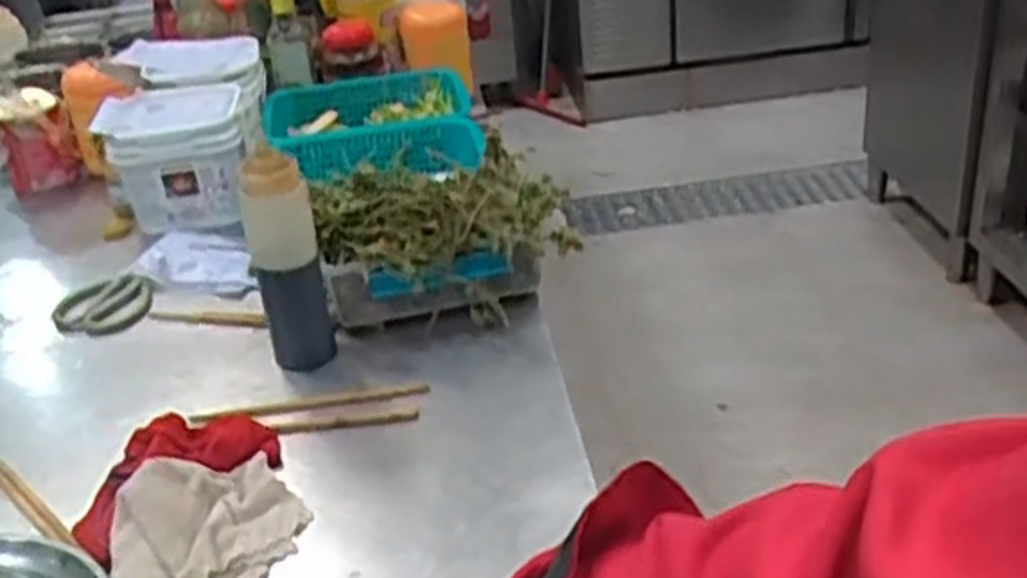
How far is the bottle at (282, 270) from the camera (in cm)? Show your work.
Endpoints: (262, 140), (308, 371)
True size ≈ 23.4 cm
Apparent size = √((308 - 262)² + (371 - 140)²) = 236 px
Focal length ≈ 1060 px
Distance from the camera = focal length × true size / apparent size = 1060 × 23.4 / 236 = 105.1 cm
